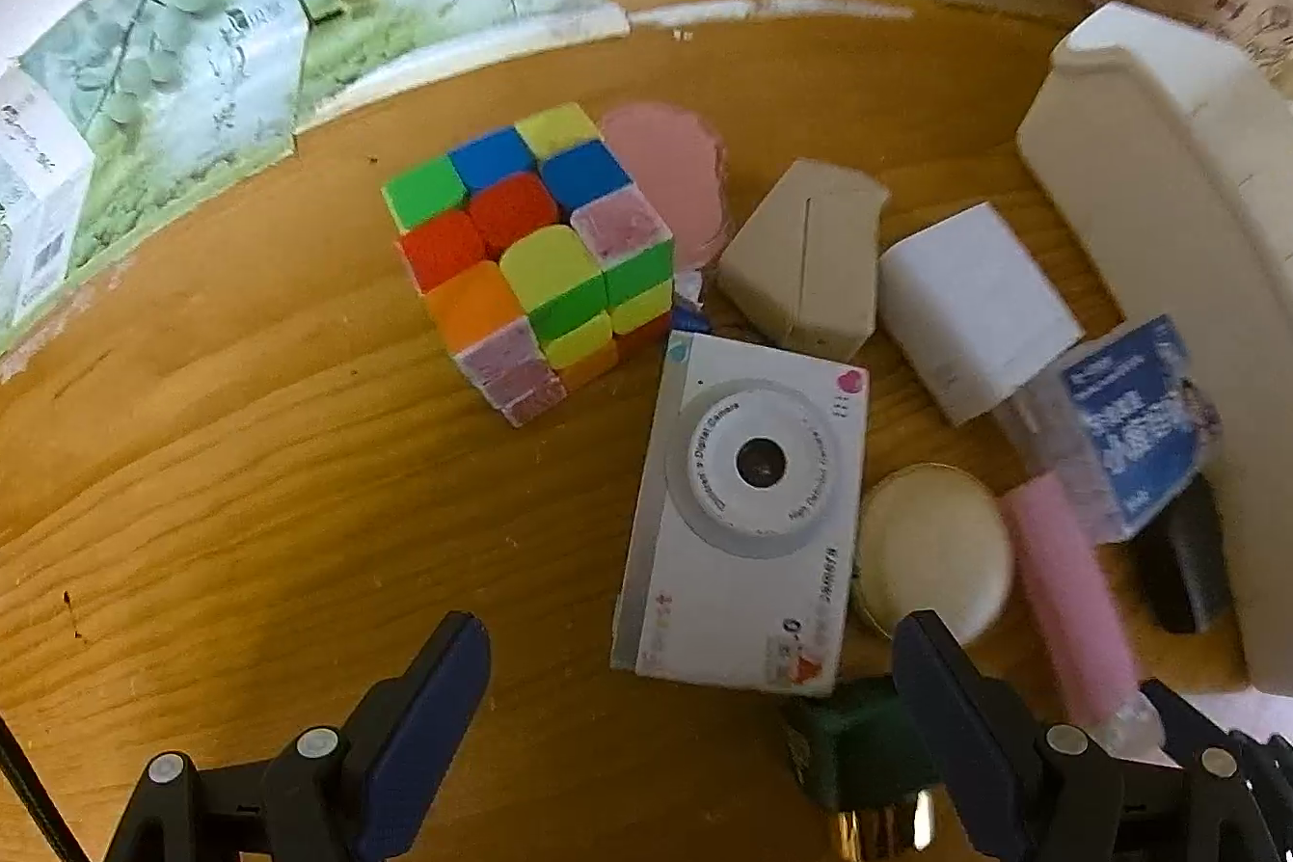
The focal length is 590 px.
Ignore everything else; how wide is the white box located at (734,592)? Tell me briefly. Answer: Close to 5.5 centimeters.
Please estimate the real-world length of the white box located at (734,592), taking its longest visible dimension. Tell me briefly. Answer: My estimate is 8.6 centimeters.
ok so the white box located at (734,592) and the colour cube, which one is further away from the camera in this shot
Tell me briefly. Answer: The farther one is the white box.
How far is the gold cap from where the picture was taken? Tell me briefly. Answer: Its depth is about 11.4 centimeters.
